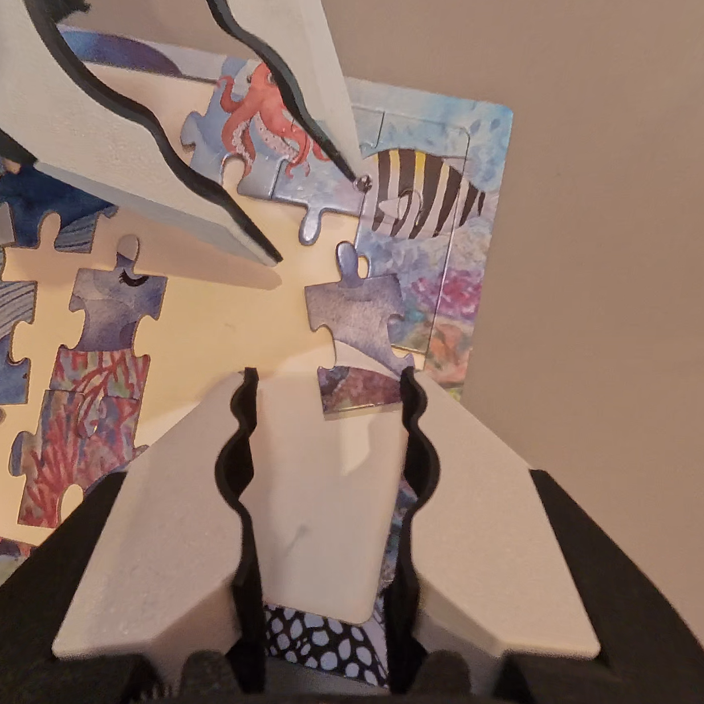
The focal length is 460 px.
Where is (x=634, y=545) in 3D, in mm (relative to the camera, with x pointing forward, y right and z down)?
(147, 92, 65)

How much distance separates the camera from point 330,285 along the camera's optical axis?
17.1 cm

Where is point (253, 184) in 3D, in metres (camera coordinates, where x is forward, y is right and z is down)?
(0.186, -0.039, -0.062)

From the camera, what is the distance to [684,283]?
0.584 ft

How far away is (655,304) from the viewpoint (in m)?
0.17

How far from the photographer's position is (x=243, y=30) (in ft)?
0.35

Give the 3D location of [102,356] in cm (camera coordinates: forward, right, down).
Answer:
(16.2, -9.1, 0.3)

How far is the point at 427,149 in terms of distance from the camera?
19.4 centimetres

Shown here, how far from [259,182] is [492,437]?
0.14m

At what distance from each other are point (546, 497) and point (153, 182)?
0.11 m

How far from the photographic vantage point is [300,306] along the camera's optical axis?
0.17 meters

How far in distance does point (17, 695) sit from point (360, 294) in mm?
143

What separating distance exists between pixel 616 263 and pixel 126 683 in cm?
19.3

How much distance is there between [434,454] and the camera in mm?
96

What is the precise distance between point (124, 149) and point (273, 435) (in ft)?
0.30

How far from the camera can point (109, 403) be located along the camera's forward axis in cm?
15.7

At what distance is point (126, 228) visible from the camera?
0.587ft
